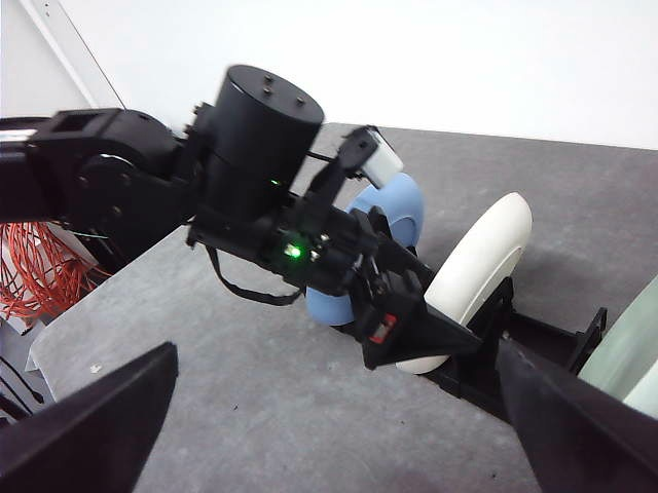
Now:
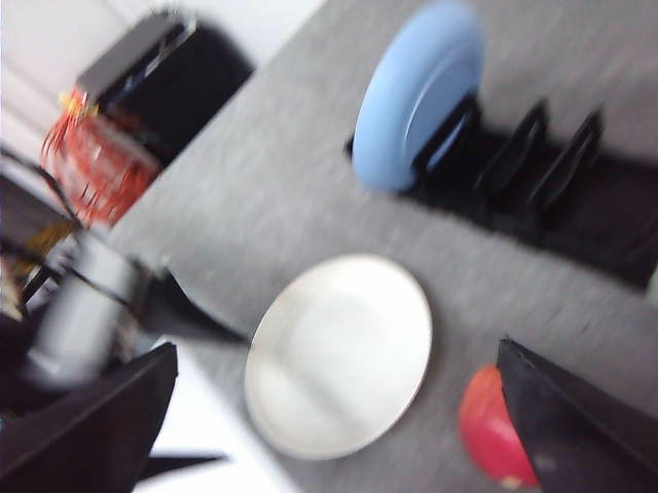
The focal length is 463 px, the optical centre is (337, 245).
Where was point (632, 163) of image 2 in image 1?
[536, 326]
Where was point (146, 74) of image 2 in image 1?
hidden
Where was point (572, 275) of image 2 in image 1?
[487, 421]
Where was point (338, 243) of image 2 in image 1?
[279, 369]
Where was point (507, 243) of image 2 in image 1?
[433, 385]
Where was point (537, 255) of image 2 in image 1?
[458, 398]
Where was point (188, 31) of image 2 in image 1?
hidden
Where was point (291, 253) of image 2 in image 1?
[230, 374]
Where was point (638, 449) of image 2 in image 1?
on the gripper
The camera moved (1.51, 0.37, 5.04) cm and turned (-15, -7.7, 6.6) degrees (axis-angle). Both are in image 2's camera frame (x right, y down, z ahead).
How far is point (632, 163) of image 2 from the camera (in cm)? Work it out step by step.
Same point in image 1: (536, 326)
Lens distortion: small
Without the rotation = (536, 326) rotated by (15, 7.7, -6.6) degrees = (615, 177)
Disparity in x = 615 - 632 = -17 px
Pixels from centre = 615 - 337 = 278 px
Depth = (focal length × move right - pixels from centre × move ahead) / disparity = (463 × 1.51 - 278 × 5.04) / (-17) = (699.13 - 1401.12) / (-17) = -701.99 / (-17) = 41.3 cm
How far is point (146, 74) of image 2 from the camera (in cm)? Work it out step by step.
Same point in image 1: hidden, so can't triangulate
Depth ≈ 159.2 cm
